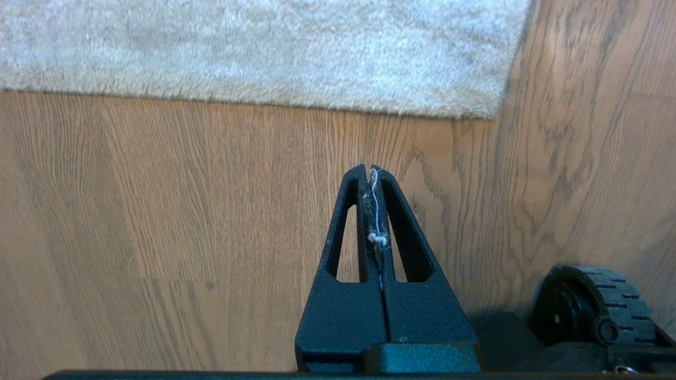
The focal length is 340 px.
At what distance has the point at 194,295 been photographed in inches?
21.60

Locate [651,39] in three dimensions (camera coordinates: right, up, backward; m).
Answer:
(0.348, 0.175, -0.373)

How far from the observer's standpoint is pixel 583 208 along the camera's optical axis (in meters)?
0.46

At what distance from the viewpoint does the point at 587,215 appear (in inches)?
18.35

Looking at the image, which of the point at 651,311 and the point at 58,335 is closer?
the point at 651,311

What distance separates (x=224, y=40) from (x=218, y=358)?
524 mm

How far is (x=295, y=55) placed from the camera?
382 mm

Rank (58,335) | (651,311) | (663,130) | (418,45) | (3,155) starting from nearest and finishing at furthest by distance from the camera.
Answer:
(418,45)
(663,130)
(3,155)
(651,311)
(58,335)

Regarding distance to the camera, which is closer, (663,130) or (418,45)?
(418,45)

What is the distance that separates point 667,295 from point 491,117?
16.24 inches

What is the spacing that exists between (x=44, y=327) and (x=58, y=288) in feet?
0.34

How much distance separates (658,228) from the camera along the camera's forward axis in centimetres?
47.0

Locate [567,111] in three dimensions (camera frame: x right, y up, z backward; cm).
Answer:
(28.0, 10.4, -40.9)

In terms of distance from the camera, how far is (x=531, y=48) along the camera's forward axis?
38.2 centimetres

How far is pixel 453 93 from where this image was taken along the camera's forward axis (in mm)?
383

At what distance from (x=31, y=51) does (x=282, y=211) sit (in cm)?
34.9

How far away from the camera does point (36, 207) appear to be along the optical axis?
1.636 ft

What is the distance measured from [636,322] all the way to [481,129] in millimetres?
284

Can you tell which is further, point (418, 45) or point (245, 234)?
point (245, 234)

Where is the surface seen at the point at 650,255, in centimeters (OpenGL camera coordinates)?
(45.4, -8.5, -48.8)

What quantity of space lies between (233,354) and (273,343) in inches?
3.19

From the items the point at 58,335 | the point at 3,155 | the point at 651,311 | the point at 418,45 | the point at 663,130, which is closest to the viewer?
the point at 418,45

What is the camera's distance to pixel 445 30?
36.3cm
